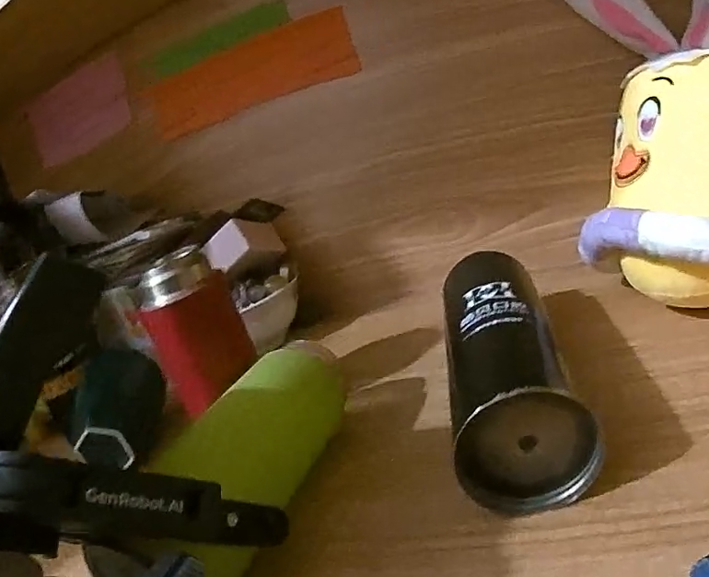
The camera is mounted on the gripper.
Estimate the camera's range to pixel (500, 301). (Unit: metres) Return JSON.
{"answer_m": 0.296}
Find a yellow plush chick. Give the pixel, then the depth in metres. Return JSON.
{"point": [706, 203], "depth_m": 0.280}
